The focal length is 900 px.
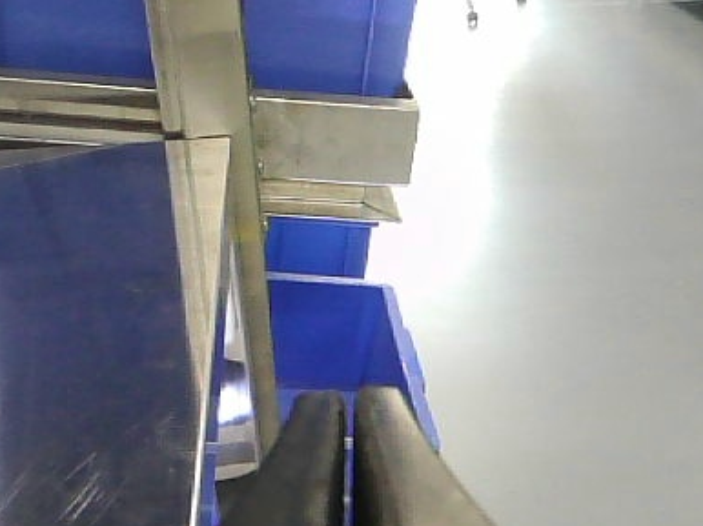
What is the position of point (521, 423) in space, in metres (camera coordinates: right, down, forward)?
(0.290, 0.273, 1.555)

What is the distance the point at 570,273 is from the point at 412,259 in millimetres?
352

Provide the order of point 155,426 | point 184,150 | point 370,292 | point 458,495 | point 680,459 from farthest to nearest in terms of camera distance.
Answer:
1. point 680,459
2. point 370,292
3. point 184,150
4. point 155,426
5. point 458,495

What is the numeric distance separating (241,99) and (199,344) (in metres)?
0.276

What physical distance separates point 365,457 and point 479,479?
1.388m

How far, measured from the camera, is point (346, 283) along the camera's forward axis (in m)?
1.292

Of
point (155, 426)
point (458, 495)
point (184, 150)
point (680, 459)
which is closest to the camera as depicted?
point (458, 495)

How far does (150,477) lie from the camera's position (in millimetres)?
340

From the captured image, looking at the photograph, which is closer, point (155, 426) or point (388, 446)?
point (388, 446)

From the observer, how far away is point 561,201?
7.588ft

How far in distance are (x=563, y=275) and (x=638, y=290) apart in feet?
0.516

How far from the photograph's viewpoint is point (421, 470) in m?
0.094

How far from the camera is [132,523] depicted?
320 millimetres

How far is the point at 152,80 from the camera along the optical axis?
0.687 meters

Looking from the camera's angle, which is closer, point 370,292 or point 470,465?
point 370,292

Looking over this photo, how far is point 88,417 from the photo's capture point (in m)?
0.371

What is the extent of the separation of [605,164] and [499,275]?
0.712 m

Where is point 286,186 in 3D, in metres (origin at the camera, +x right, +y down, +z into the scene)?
(-0.055, -0.065, 0.760)

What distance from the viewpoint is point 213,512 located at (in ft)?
1.145

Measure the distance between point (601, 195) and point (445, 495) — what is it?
2.344 meters

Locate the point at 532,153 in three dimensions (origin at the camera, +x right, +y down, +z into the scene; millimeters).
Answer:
(522, -315, 2594)

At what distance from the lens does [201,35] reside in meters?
0.620

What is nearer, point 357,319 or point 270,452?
point 270,452
